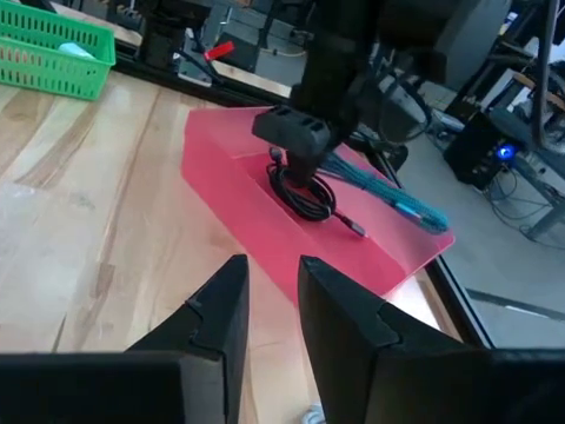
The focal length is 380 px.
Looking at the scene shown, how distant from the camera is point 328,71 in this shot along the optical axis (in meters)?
0.318

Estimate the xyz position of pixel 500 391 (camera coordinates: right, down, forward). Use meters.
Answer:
(0.020, 0.016, 0.037)

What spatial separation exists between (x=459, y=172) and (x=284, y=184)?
3202 millimetres

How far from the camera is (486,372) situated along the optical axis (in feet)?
0.125

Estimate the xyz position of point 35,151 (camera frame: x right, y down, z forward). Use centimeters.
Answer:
(-23.3, -5.7, 33.7)

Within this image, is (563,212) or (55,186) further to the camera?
(563,212)

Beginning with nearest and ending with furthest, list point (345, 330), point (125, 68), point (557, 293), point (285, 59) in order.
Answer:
point (345, 330) → point (125, 68) → point (557, 293) → point (285, 59)

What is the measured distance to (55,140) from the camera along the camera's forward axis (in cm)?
36.0

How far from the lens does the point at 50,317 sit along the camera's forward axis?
0.235m

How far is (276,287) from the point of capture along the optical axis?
0.344 m

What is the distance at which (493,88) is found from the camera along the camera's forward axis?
12.082 ft

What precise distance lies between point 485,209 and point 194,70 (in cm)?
300.0

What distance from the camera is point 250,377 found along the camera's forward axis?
0.880ft

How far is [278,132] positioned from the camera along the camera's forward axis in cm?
29.6

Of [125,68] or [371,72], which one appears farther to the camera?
[125,68]

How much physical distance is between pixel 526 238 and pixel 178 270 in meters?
3.223

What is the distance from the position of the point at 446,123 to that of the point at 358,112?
3.756 meters

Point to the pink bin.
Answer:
[317, 229]
